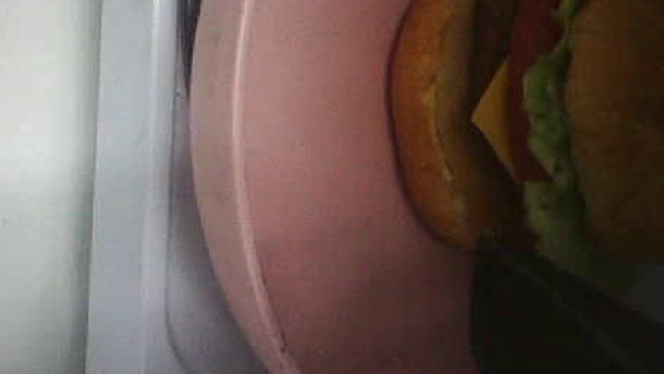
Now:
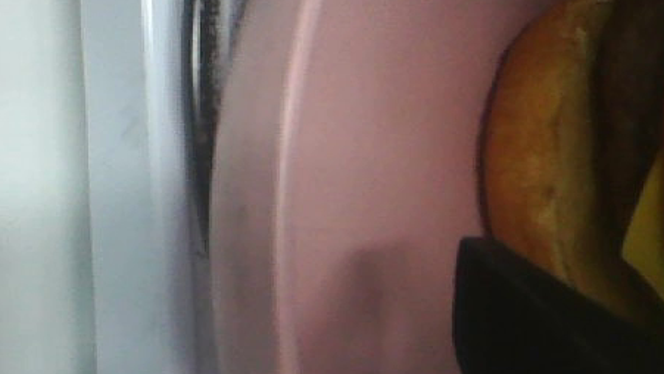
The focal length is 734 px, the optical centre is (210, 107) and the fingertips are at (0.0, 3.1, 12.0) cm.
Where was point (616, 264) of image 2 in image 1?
[469, 129]
